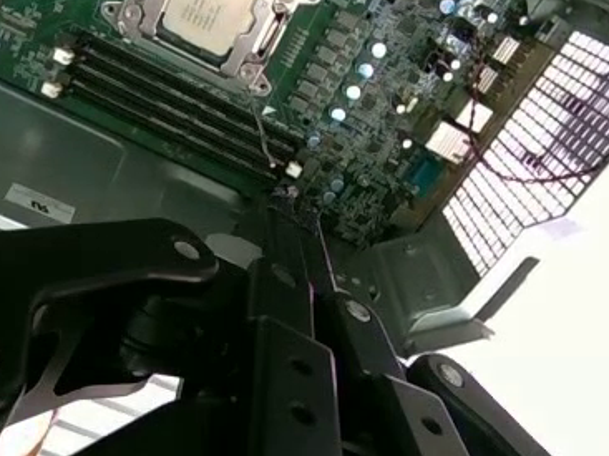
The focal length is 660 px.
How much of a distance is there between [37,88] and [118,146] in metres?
0.057

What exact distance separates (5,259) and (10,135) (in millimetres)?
266

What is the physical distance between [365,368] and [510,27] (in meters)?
0.310

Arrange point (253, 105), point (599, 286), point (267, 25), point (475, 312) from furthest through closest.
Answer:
point (599, 286) → point (253, 105) → point (267, 25) → point (475, 312)

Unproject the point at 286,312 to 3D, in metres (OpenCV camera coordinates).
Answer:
(-0.003, 0.014, 0.111)

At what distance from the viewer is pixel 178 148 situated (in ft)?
1.283

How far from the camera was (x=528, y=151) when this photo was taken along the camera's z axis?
0.329m

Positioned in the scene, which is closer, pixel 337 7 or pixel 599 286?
pixel 337 7

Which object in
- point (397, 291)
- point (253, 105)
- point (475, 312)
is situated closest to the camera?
point (475, 312)

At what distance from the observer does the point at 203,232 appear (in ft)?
1.156

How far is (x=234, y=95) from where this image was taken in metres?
0.380

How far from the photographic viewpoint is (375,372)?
108 mm

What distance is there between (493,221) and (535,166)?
3.2 centimetres

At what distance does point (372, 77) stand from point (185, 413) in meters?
0.320

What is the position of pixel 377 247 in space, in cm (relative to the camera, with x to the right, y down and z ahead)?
(4.0, 1.2, 37.3)

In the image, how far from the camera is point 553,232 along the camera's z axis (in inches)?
10.75

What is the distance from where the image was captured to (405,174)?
0.412 meters

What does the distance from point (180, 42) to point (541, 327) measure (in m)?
0.334

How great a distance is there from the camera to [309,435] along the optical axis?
0.079m

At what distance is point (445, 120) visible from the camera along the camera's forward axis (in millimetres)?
373

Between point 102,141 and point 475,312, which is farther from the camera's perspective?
point 102,141

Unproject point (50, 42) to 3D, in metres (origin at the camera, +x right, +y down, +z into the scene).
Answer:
(-0.141, -0.104, 0.358)

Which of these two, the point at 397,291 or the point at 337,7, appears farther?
the point at 337,7
